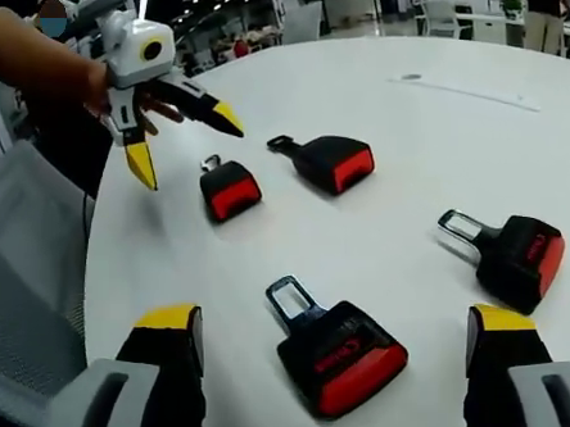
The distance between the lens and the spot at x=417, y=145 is 26.5 cm.
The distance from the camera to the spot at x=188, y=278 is 21.4 cm.
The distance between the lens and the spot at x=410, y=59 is 57.9 cm.
